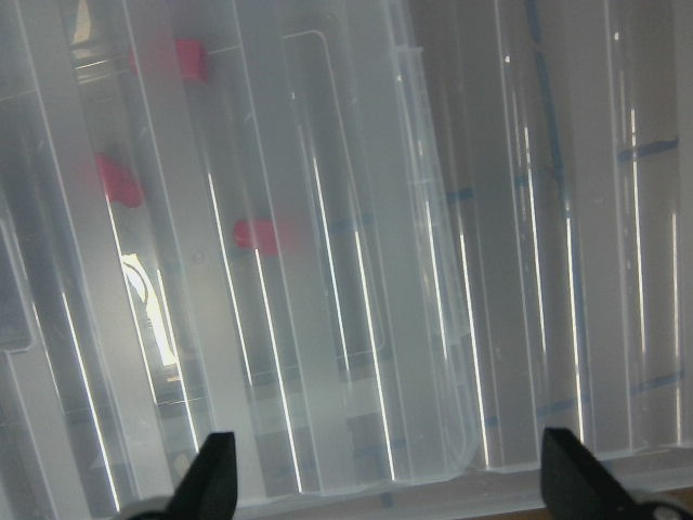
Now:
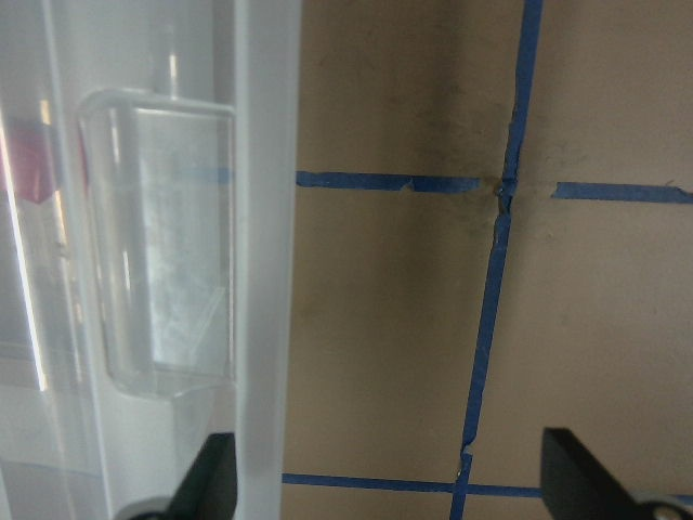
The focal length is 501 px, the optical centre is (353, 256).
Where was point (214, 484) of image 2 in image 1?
on the gripper
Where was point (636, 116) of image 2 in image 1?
[620, 107]
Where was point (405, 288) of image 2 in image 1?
[514, 255]
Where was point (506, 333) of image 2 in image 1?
[588, 267]
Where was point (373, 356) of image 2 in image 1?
[505, 311]
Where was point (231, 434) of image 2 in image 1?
on the gripper
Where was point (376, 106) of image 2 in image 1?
[466, 146]
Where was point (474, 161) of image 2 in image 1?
[534, 161]
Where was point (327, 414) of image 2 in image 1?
[484, 364]
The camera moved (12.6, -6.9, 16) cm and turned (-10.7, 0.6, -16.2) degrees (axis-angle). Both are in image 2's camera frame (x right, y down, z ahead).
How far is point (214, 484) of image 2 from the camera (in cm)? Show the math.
Same point in image 1: it moves with the camera, so can't triangulate
Depth by eye ≈ 12.2 cm
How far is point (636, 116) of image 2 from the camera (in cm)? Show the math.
Same point in image 1: (620, 107)
Lens distortion: small
With the camera's turn undone = (620, 107) rotated by (10.7, -0.6, 16.2) degrees = (676, 88)
Disparity in x = 676 - 636 = 40 px
Pixels from centre = 676 - 353 = 323 px
Depth = (focal length * move right - pixels from centre * move ahead) / disparity = (501 * 12.6 - 323 * 16) / 40 = (6312.6 - 5168) / 40 = 1144.6 / 40 = 28.6 cm
